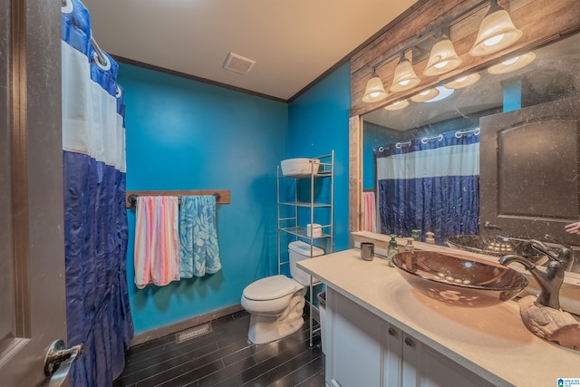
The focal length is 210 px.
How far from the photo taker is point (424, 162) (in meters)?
1.24

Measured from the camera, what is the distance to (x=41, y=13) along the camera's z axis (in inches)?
18.8

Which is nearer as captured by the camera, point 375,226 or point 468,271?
point 468,271

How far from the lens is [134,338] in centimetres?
172

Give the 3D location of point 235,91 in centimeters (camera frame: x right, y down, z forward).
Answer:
(-55, -103, 213)

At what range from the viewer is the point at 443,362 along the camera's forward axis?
0.66 meters

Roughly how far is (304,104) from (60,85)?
1913mm

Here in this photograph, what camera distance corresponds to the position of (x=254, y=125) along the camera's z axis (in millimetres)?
2248

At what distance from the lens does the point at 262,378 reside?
1403 millimetres

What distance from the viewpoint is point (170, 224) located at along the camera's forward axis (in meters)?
1.79

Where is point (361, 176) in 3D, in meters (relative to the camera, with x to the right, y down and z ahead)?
(0.53, -0.13, 1.58)

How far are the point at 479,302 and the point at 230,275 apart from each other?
1.96m

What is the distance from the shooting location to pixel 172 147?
6.15 ft

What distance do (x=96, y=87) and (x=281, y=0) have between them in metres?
1.09

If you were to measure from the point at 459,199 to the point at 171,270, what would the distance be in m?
2.06

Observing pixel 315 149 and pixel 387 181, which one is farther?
pixel 315 149

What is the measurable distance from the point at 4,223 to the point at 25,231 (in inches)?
2.0

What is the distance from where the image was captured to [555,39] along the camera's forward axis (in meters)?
0.80

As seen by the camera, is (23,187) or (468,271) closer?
(23,187)

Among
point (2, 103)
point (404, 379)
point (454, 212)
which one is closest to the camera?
point (2, 103)

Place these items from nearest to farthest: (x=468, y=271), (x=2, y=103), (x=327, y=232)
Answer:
1. (x=2, y=103)
2. (x=468, y=271)
3. (x=327, y=232)

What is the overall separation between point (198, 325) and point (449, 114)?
249cm

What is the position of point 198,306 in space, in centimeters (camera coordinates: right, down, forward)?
(-85, 106, 198)
